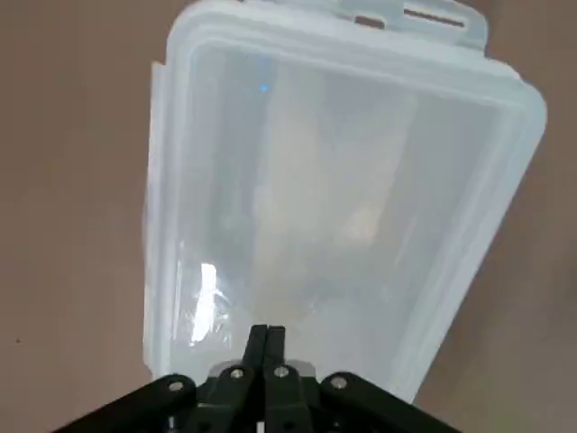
[request] Could you estimate how far the spot at (x=136, y=201) is from the camera? A rough figure will do.
[reply] 29 centimeters
[request] What's the as-the-crow-flies distance from the spot at (x=423, y=409) to the lid seen at (x=343, y=199)? A rough figure will do.
[reply] 27 centimeters
[request] What's the depth to the spot at (x=45, y=290)? A rough figure will do.
[reply] 32 centimeters
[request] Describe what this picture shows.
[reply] A translucent plastic container with a rounded rim and a clip sits on a plain brown surface, with a black gripper in front of it.
[request] Depth check: is the spot at (x=423, y=409) in front of the spot at (x=273, y=211) from the camera's point of view? Return a boolean.
[reply] false
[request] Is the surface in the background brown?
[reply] Yes, the surface in the background is brown.
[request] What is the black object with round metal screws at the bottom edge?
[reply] It is the gripper that the camera is mounted with.
